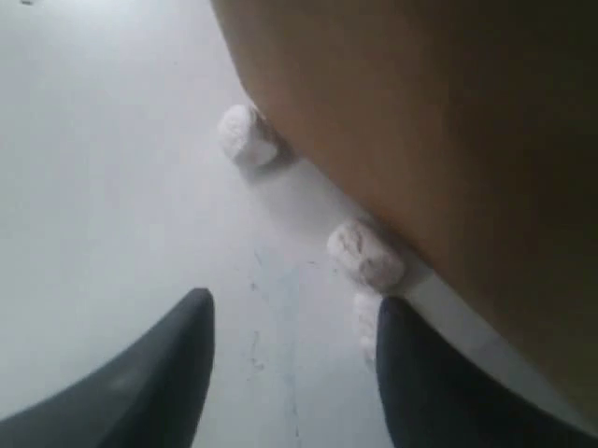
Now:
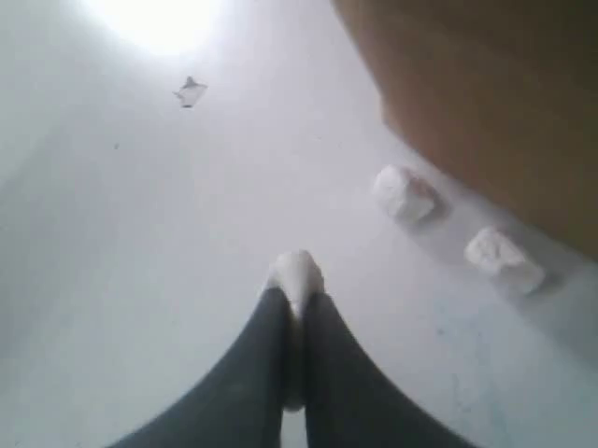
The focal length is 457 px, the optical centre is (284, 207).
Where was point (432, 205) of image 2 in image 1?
[276, 152]
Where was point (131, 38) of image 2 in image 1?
out of view
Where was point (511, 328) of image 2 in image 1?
[332, 282]
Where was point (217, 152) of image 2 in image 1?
[45, 63]
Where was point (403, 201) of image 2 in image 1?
[246, 141]
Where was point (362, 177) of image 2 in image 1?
[210, 115]
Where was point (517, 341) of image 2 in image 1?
[335, 295]
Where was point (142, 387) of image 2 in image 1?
out of view
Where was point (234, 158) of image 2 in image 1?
[65, 72]
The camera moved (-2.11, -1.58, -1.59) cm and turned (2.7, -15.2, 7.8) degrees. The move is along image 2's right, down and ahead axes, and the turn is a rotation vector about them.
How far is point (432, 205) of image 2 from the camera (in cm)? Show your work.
Same point in image 1: (276, 152)
Lens distortion: small
With the camera's turn undone = (276, 152) rotated by (-2.7, 15.2, -7.8) degrees = (393, 166)
Disparity in x = 393 - 432 = -39 px
Pixels from centre = 393 - 284 = 109 px
Depth = (focal length * move right - pixels from centre * move ahead) / disparity = (457 * (-2.11) - 109 * (-1.59)) / (-39) = (-964.27 - (-173.31)) / (-39) = -790.96 / (-39) = 20.3 cm
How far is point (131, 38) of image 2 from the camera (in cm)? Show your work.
Same point in image 1: out of view, so can't triangulate
Estimated depth: about 37.2 cm
